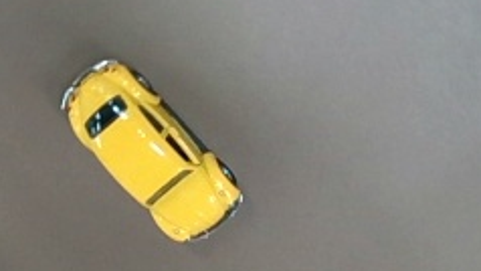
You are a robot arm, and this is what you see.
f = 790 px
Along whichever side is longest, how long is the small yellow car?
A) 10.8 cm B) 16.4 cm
A) 10.8 cm
